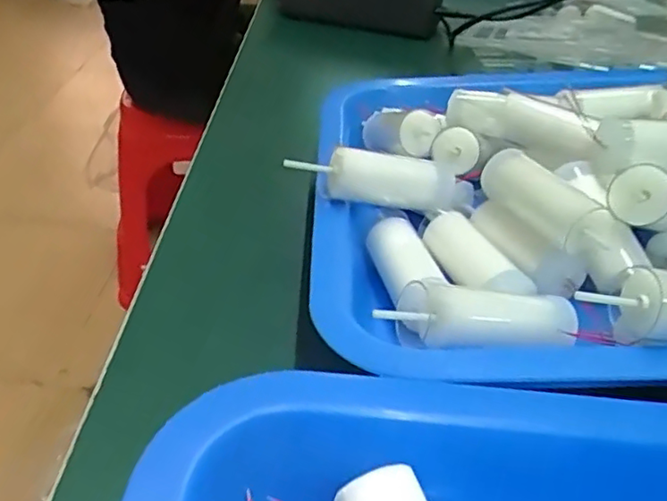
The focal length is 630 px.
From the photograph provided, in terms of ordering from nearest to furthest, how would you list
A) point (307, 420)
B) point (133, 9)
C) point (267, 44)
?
point (307, 420), point (267, 44), point (133, 9)

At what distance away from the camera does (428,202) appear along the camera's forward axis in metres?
0.251

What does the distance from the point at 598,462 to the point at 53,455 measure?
1169 mm

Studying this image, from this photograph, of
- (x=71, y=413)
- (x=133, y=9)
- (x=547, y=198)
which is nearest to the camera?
(x=547, y=198)

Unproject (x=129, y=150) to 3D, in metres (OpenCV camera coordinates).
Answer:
(-0.381, -0.186, 1.167)

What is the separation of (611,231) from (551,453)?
96 millimetres

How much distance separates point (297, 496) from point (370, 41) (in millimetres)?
441

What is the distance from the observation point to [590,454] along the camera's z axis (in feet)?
0.515

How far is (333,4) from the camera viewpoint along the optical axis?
0.533 m

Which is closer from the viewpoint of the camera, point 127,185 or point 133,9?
point 133,9

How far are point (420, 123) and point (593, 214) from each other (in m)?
0.095

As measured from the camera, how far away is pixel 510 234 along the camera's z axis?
0.236 metres

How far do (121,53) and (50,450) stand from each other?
0.709m

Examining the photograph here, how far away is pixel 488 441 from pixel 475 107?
171 mm

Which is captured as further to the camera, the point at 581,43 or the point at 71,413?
the point at 71,413

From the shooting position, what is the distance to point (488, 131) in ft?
0.921

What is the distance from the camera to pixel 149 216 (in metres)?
1.213

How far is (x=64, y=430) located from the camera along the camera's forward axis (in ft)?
3.729

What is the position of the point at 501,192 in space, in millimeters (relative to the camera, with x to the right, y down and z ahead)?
(65, -22, 243)

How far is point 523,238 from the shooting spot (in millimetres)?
232

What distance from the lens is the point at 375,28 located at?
51.9 cm

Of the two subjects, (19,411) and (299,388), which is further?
(19,411)

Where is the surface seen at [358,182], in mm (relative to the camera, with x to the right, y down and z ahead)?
(10, -26, 245)
